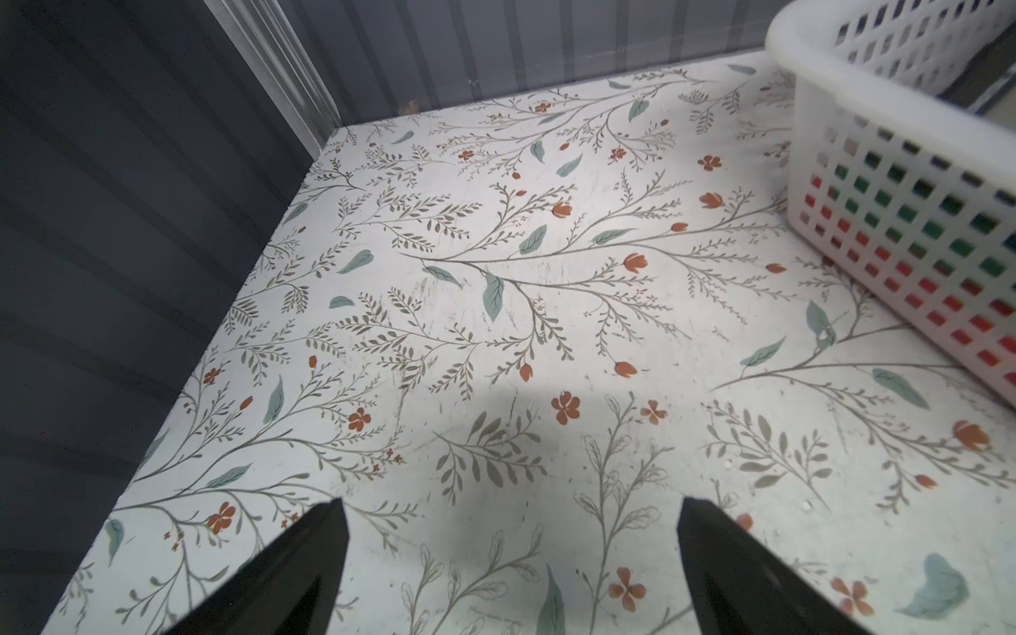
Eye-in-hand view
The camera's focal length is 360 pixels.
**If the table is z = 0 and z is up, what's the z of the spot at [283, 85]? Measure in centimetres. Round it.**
4

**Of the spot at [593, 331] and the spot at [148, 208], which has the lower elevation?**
spot at [593, 331]

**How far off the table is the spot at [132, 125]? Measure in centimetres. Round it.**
10

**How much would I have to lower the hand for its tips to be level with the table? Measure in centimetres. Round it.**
9

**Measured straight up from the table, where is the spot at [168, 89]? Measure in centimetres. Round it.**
10

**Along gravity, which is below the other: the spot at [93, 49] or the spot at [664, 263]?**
spot at [664, 263]

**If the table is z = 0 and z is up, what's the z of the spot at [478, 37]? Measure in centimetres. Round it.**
4

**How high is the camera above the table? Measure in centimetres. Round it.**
19

